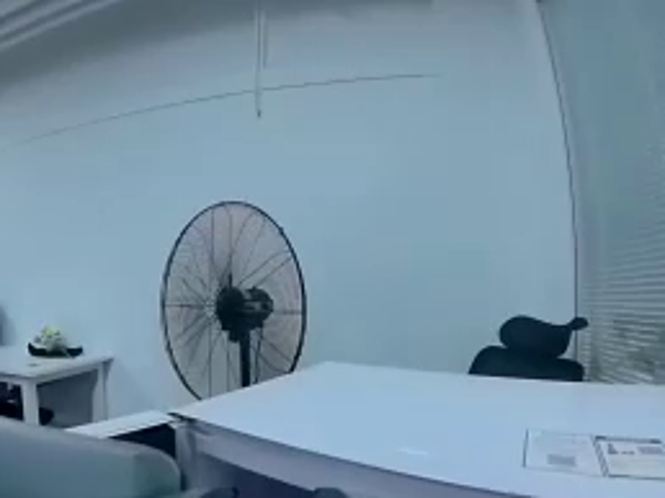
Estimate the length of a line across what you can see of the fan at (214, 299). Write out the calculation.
Real size ≈ 56.5 cm
Opposite edges: (162, 315), (301, 275)
Size in the image = √((301 − 162)² + (315 − 275)²) = 145 px
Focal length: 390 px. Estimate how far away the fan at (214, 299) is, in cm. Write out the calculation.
Depth = focal length × real size ÷ size in the image = 390 × 56.5 ÷ 145 = 152.0 cm
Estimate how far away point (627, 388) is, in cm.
30.3
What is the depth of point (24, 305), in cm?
215.1
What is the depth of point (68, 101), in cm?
216.1
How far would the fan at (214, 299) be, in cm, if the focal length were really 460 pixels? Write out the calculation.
Depth = focal length × real size ÷ size in the image = 460 × 56.5 ÷ 145 = 179.2 cm
